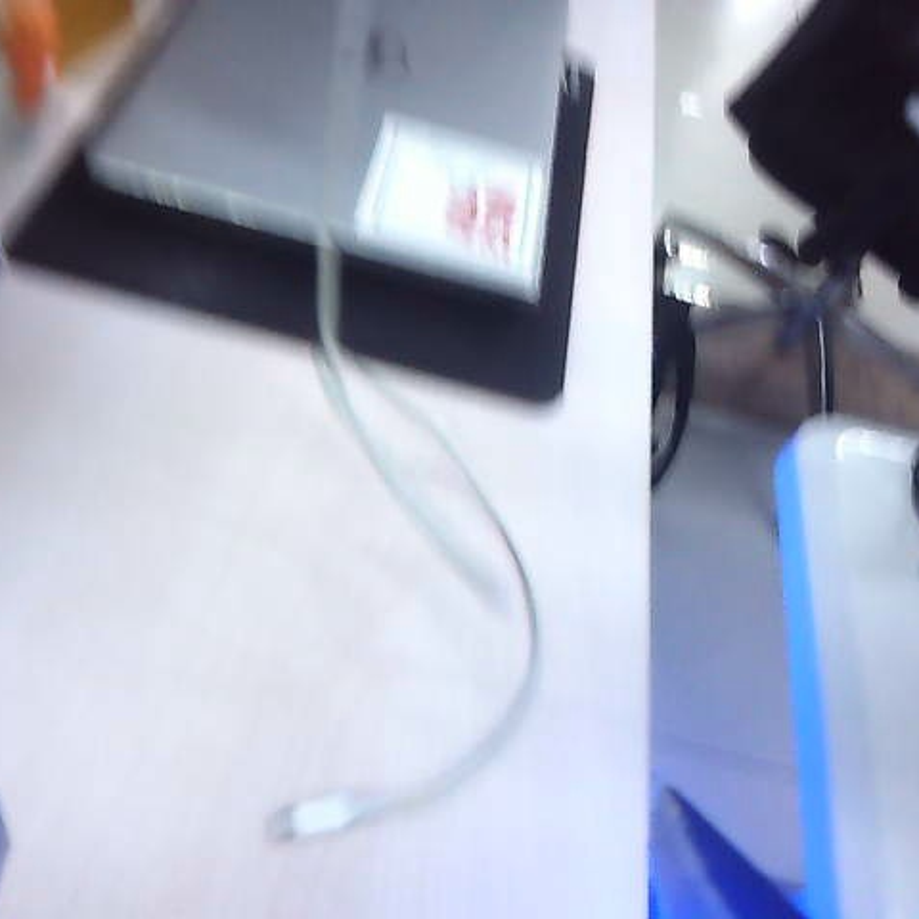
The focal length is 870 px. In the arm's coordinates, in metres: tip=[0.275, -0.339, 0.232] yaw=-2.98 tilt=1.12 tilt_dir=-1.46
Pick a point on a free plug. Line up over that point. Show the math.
Free plug: pixel (313, 822)
Spot straight below the gripper: below the picture
Offset right in the picture ≈ 0.005 m
Offset up in the picture ≈ 0.045 m
Picture right, in the arm's axes = (cos(yaw), sin(yaw)) = (cos(-2.98), sin(-2.98)) = (-0.987, -0.161)
Picture up, in the arm's axes = (-sin(yaw), cos(yaw)) = (0.161, -0.987)
Move = offset right × picture right + offset up × picture up = 0.005 × (-0.987, -0.161) + 0.045 × (0.161, -0.987) = (0.002, -0.045) m
Goal = tip + move = (0.275, -0.339) + (0.002, -0.045) = (0.277, -0.384) m
Length of the move = √(0.002² + (-0.045)²) = 0.045 m
Lined up before moving (within 0.02 m)? 0.045 ≥ 0.02, so no
